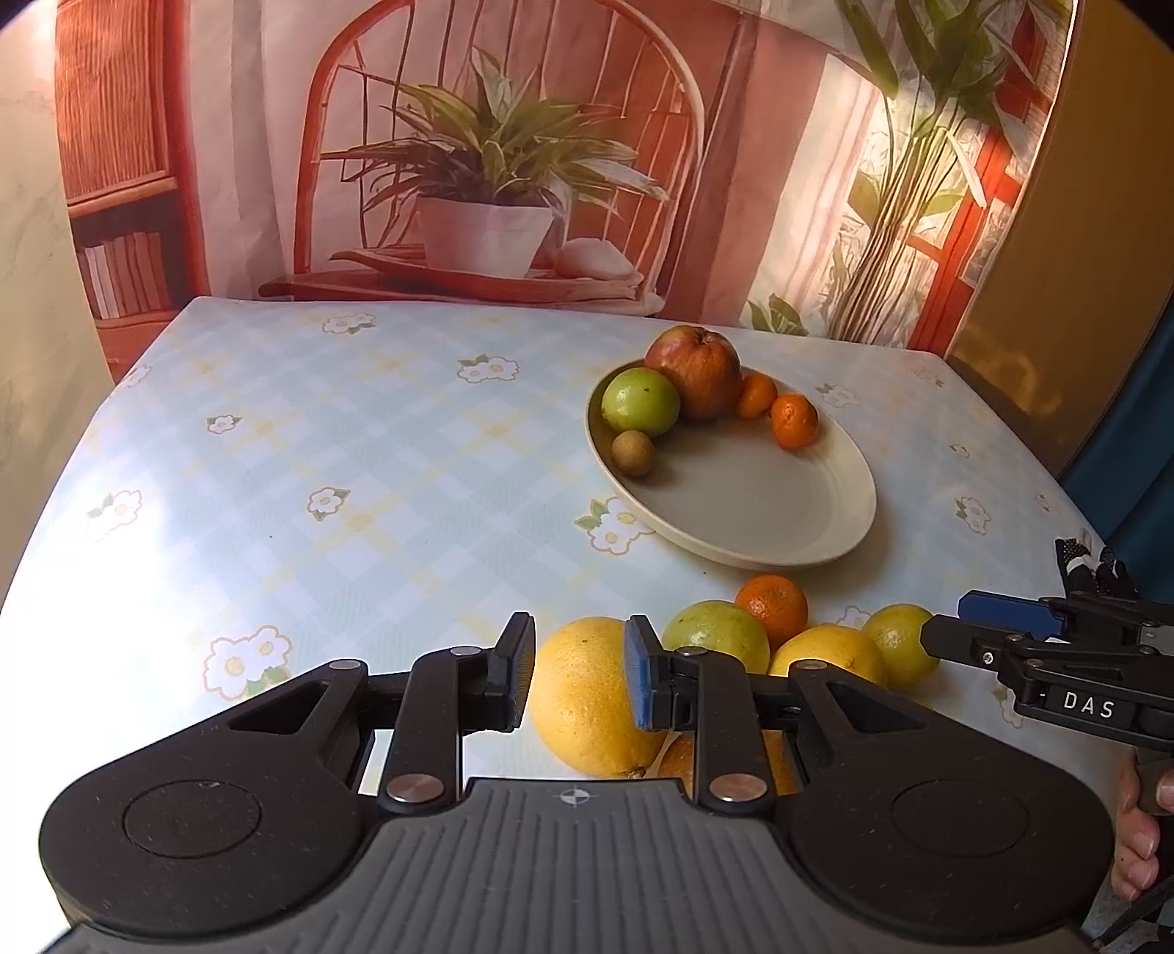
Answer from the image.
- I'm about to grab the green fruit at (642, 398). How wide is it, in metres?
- ~0.048 metres
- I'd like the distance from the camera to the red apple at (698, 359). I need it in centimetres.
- ~34.0 centimetres
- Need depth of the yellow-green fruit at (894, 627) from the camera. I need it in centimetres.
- ~23.1 centimetres
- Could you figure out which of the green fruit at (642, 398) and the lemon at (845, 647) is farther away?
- the green fruit
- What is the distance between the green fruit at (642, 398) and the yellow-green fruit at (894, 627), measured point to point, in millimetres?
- ~194 millimetres
